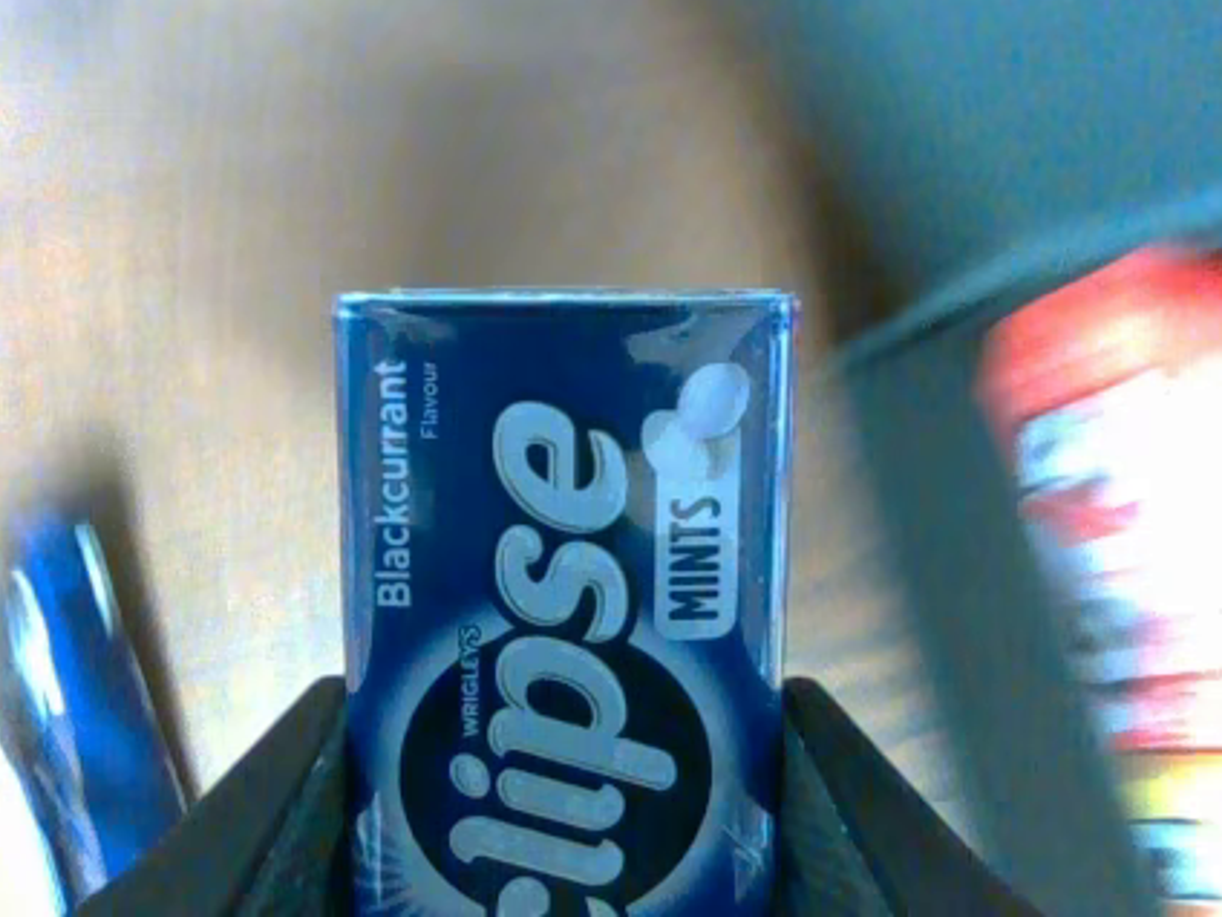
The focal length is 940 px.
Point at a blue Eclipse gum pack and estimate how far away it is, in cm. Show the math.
Position in the image: (566, 436)
Edges: (347, 604), (782, 604)
Apparent span = 782 - 347 = 435 px
Physical span: about 3.7 cm
Depth = focal length * physical span / apparent span = 940 * 3.7 / 435 = 8.0 cm
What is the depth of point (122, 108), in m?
0.229
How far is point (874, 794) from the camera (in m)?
0.069
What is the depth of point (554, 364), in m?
0.075
